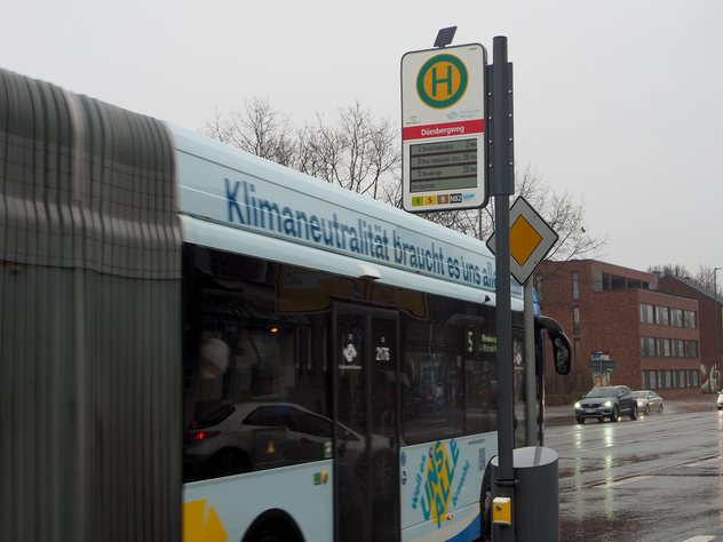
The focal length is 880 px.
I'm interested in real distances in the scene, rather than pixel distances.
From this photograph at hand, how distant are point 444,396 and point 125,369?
4.10m

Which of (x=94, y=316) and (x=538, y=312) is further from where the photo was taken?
(x=538, y=312)

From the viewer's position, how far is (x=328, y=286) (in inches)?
225

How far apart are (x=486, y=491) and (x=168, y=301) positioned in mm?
5305

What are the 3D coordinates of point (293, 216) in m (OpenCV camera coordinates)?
(-0.42, -0.34, 5.47)

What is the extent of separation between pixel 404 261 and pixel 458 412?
164 cm

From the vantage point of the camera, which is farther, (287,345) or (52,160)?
(287,345)

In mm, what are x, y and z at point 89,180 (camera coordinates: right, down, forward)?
(-1211, -406, 3911)

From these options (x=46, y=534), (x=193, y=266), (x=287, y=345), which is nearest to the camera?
(x=46, y=534)

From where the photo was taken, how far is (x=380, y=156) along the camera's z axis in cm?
4061

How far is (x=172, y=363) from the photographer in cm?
417

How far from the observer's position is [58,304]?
3.61 m

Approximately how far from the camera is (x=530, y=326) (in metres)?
9.19

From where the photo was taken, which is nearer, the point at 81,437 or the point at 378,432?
the point at 81,437

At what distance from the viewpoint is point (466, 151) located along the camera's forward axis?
518 centimetres

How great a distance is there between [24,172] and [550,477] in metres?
3.38

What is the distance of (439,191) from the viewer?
5126 millimetres

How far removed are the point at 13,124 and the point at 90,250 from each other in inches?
24.1

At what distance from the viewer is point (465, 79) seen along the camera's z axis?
5206 millimetres

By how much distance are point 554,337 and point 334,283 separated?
5.47m

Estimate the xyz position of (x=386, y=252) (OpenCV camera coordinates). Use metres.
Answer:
(0.19, -0.14, 6.75)

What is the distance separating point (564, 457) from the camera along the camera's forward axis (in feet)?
69.0

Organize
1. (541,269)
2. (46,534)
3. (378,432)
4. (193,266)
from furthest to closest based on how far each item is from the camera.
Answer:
(541,269)
(378,432)
(193,266)
(46,534)
